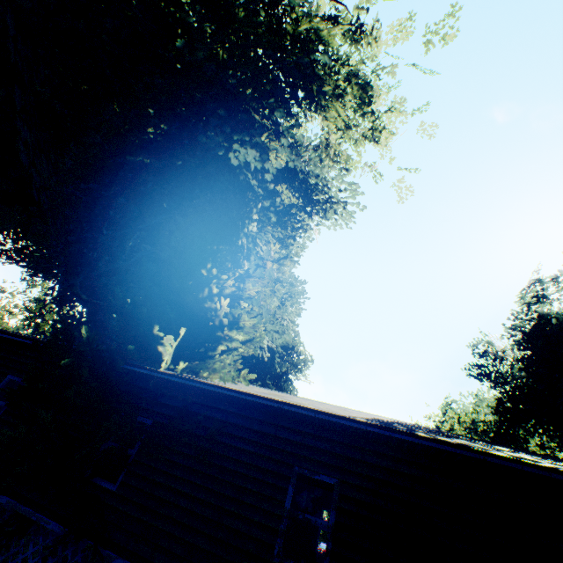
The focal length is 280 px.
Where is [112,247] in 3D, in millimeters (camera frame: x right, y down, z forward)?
(-5762, -1152, 9578)

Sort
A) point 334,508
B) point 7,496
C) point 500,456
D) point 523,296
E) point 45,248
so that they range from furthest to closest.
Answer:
point 523,296, point 45,248, point 7,496, point 334,508, point 500,456

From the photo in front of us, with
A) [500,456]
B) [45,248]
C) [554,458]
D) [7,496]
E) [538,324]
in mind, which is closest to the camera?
[500,456]

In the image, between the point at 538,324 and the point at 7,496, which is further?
the point at 538,324

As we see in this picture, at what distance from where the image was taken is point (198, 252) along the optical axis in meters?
10.4

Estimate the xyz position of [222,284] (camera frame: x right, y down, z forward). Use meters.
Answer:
(-2.28, 0.12, 10.80)

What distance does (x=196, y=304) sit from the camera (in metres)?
9.48

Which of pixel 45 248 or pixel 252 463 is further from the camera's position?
pixel 45 248

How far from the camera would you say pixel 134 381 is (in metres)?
7.74

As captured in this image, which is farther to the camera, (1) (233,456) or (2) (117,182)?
(2) (117,182)

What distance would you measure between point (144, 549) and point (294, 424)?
3897 millimetres

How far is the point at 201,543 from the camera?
573cm

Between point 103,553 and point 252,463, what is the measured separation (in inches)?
134

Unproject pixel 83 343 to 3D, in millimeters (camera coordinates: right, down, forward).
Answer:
(-4754, 1486, 6746)

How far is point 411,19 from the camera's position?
1152cm

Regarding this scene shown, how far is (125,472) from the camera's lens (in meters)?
6.86

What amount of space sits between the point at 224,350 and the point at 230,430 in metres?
3.71

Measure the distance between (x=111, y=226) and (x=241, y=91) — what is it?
18.9ft

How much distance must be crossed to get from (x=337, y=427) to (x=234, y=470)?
2583mm

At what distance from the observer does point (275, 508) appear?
5902mm

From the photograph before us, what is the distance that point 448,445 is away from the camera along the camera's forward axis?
5102 millimetres

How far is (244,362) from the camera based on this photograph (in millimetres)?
21797

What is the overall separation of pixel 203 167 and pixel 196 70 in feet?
9.46
